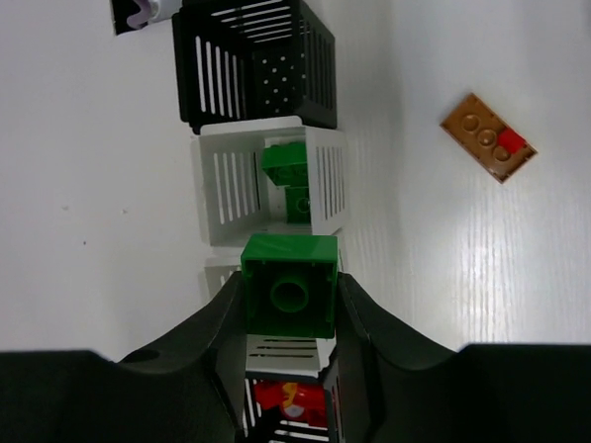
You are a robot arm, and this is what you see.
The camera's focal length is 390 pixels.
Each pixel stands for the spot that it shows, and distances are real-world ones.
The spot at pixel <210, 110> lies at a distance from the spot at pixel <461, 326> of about 0.261 m.
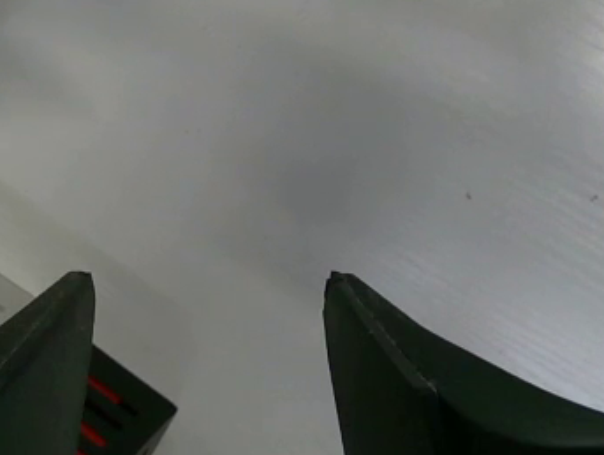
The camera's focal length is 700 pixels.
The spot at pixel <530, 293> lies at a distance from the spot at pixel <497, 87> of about 0.076 m.
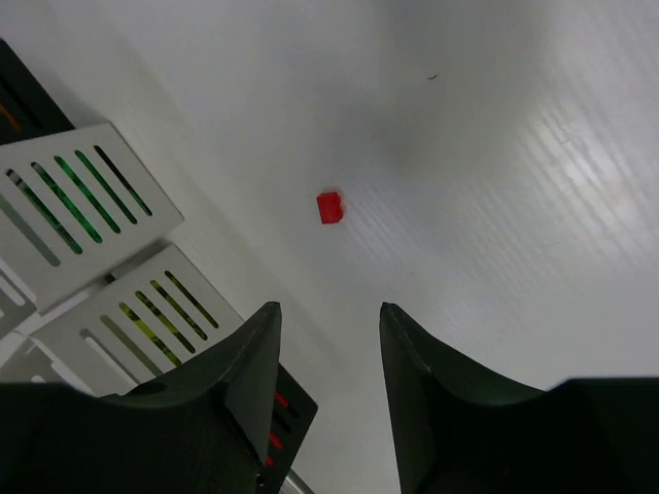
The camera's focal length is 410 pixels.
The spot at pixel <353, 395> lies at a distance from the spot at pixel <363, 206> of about 0.140 m.
